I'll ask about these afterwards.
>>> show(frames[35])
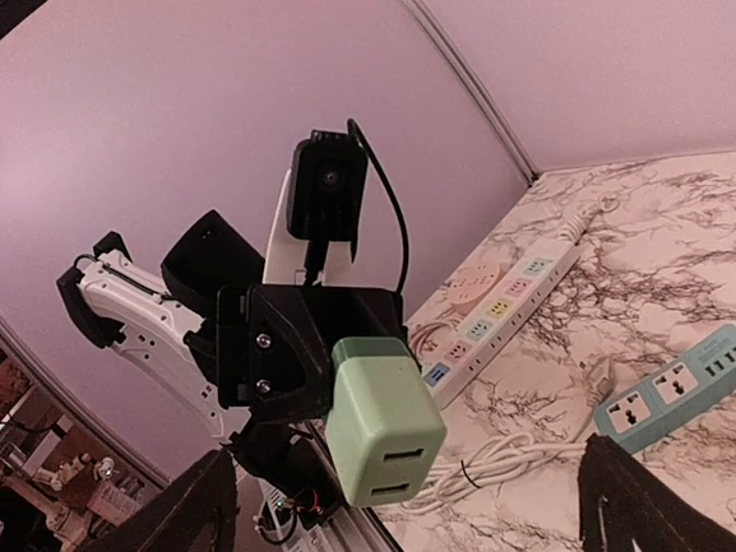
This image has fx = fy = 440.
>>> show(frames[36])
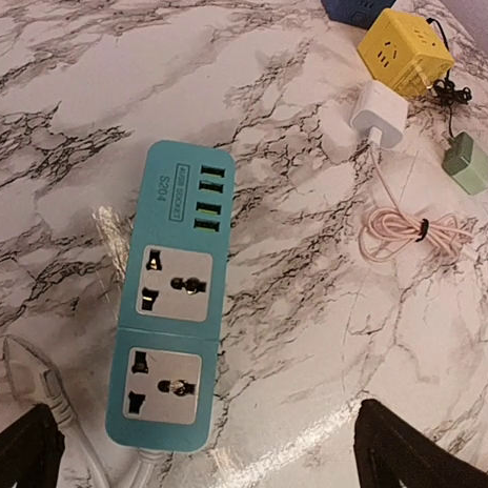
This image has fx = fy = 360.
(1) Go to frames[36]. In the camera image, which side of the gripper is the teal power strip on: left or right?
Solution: left
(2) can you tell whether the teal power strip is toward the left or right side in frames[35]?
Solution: right
